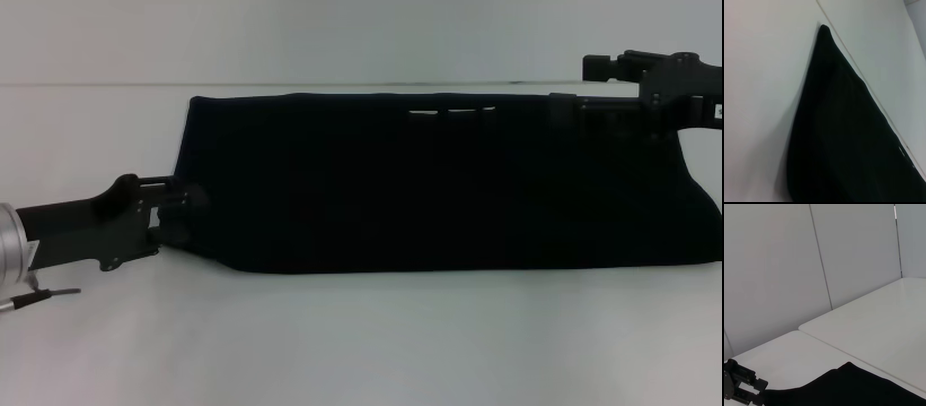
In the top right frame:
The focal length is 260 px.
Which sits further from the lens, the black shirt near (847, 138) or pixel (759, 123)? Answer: black shirt near (847, 138)
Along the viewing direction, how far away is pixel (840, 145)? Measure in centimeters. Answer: 27.1
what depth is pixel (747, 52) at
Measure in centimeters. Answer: 20.0
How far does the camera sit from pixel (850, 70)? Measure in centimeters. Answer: 34.5
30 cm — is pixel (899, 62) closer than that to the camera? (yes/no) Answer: No.
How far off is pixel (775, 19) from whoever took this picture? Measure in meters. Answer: 0.240
